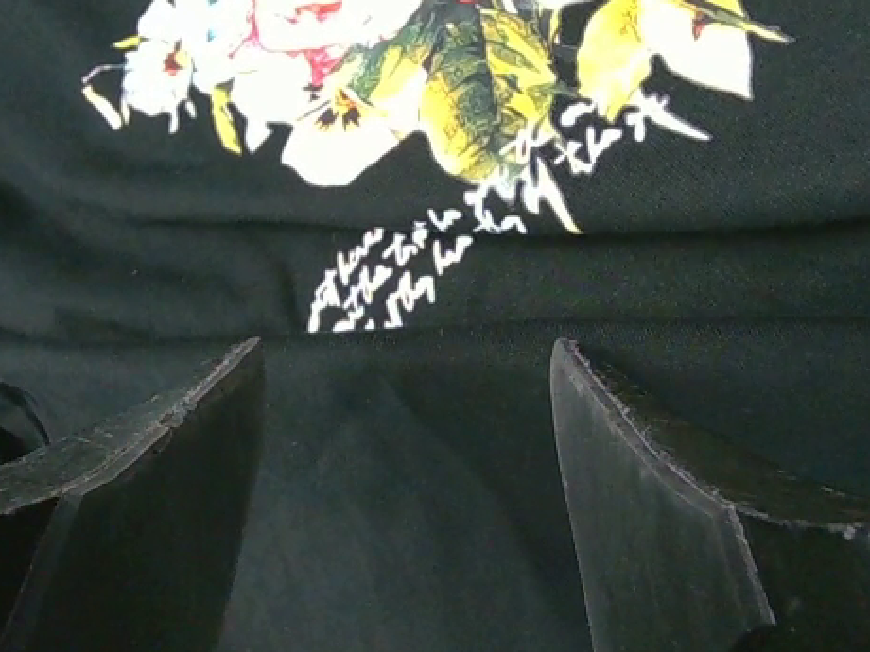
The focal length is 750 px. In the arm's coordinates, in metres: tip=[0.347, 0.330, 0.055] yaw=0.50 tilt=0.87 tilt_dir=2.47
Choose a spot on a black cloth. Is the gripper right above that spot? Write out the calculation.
Black cloth: at (802, 276)
Where the gripper would land: (455, 336)
Error right in the picture ~ 0.071 m
Error up in the picture ~ 0.017 m
Picture right, in the arm's axes = (cos(yaw), sin(yaw)) = (cos(0.50), sin(0.50)) = (0.878, 0.479)
Picture up, in the arm's axes = (-sin(yaw), cos(yaw)) = (-0.479, 0.878)
Move = error right * picture right + error up * picture up = 0.071 * (0.878, 0.479) + 0.017 * (-0.479, 0.878) = (0.054, 0.049) m
Goal = tip + move = (0.347, 0.330) + (0.054, 0.049) = (0.401, 0.379) m
Length of the move = sqrt(0.054**2 + 0.049**2) = 0.073 m
Lined up (within 0.02 m)? 0.073 >= 0.02, so no
